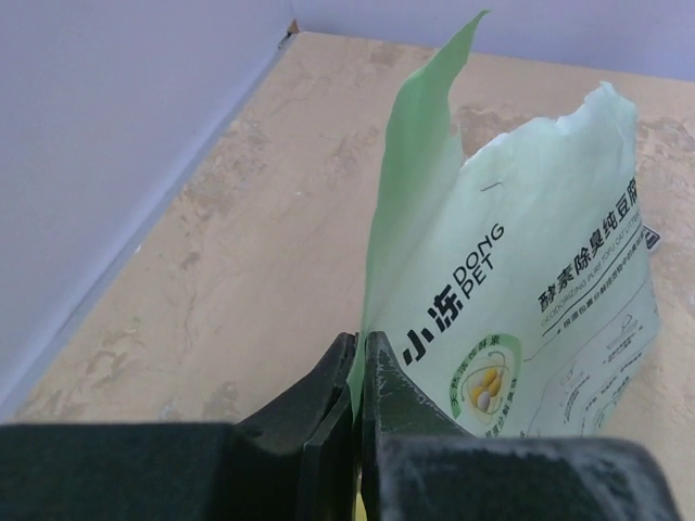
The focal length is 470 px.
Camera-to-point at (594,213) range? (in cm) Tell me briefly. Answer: About 20.6 centimetres.
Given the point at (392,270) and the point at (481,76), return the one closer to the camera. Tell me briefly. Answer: The point at (392,270), by the look of it.
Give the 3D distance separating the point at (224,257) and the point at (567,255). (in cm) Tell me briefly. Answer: Around 37.8 centimetres, point to point.
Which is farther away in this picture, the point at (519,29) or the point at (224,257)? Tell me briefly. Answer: The point at (519,29).
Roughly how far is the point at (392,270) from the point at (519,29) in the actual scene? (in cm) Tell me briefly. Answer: Roughly 56.5 centimetres.
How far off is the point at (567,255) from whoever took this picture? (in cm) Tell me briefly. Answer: It's roughly 20.1 centimetres from the lens.
